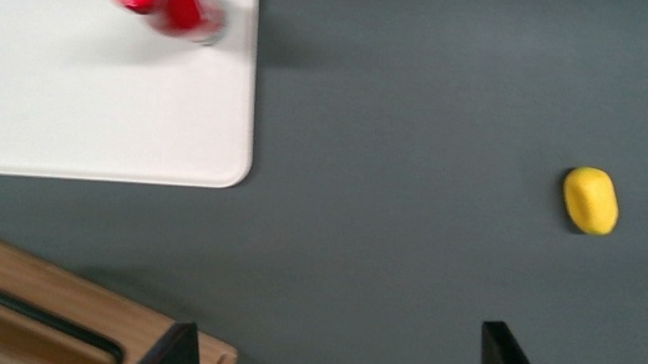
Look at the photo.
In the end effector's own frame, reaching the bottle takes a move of 14.0 centimetres left, 14.8 centimetres up and 25.0 centimetres forward.
